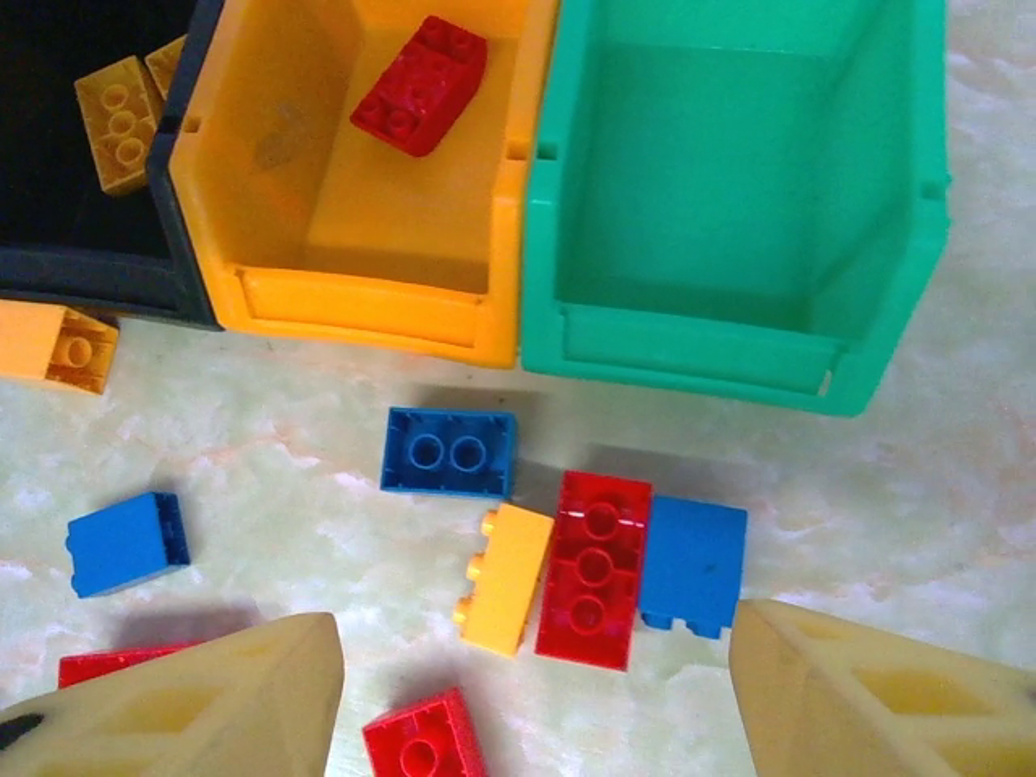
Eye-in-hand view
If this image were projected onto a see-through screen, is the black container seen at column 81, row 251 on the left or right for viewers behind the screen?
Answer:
right
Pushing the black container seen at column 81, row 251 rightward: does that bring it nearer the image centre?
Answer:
yes
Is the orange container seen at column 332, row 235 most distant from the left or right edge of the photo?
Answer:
right
